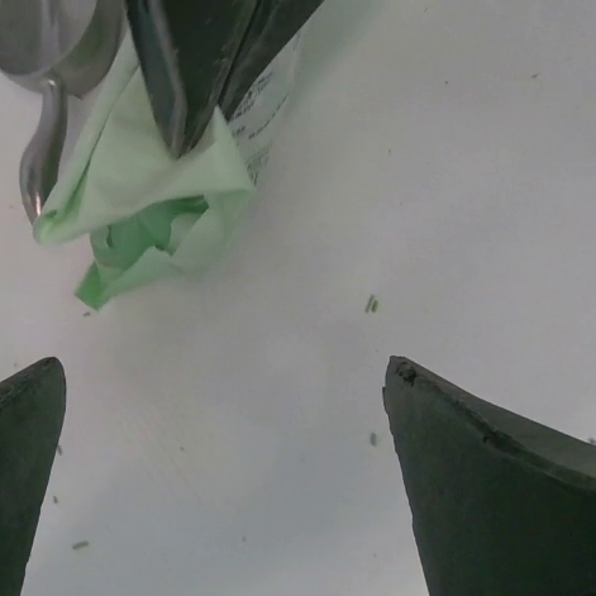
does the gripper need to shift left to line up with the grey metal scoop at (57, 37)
yes

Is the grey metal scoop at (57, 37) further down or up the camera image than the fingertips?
up

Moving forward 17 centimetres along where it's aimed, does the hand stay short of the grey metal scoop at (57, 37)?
yes

